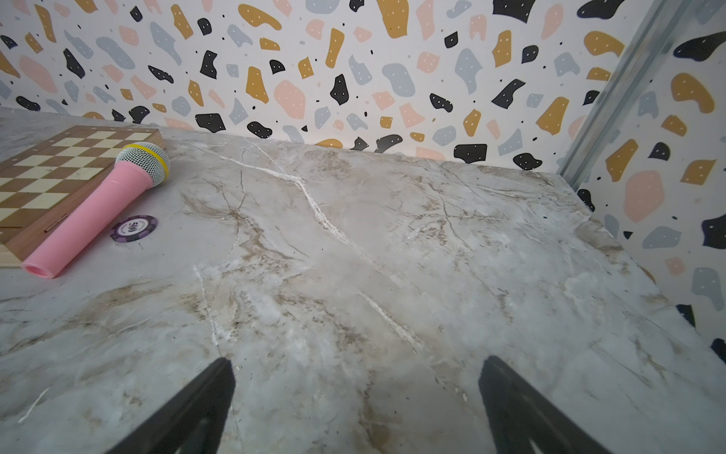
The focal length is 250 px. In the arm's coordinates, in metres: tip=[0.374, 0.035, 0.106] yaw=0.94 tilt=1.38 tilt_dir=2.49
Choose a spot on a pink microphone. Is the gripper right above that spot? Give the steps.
Pink microphone: pixel (93, 212)
Going straight down, the gripper lands at: (348, 448)
Error right in the picture ≈ -0.256 m
Error up in the picture ≈ 0.159 m
Picture right, in the arm's axes = (cos(yaw), sin(yaw)) = (cos(0.94), sin(0.94)) = (0.590, 0.808)
Picture up, in the arm's axes = (-sin(yaw), cos(yaw)) = (-0.808, 0.590)
Move = error right * picture right + error up * picture up = -0.256 * (0.590, 0.808) + 0.159 * (-0.808, 0.590) = (-0.280, -0.113) m
Target = tip + move = (0.374, 0.035) + (-0.280, -0.113) = (0.094, -0.078) m
Length of the move = sqrt((-0.280)^2 + (-0.113)^2) = 0.302 m
Lined up (within 0.02 m)? 0.302 >= 0.02, so no
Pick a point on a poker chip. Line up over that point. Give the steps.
Poker chip: pixel (133, 229)
Going straight down, the gripper lands at: (348, 448)
Error right in the picture ≈ -0.232 m
Error up in the picture ≈ 0.164 m
Picture right, in the arm's axes = (cos(yaw), sin(yaw)) = (cos(0.94), sin(0.94)) = (0.590, 0.808)
Picture up, in the arm's axes = (-sin(yaw), cos(yaw)) = (-0.808, 0.590)
Move = error right * picture right + error up * picture up = -0.232 * (0.590, 0.808) + 0.164 * (-0.808, 0.590) = (-0.269, -0.091) m
Target = tip + move = (0.374, 0.035) + (-0.269, -0.091) = (0.105, -0.056) m
Length of the move = sqrt((-0.269)^2 + (-0.091)^2) = 0.284 m
Lined up already (within 0.02 m)? 0.284 >= 0.02, so no
